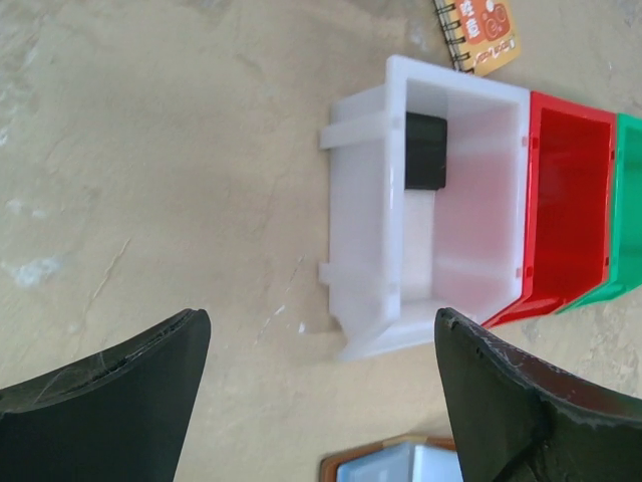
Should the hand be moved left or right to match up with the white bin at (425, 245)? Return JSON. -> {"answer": "right"}
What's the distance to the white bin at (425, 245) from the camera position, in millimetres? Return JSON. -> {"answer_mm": 354}
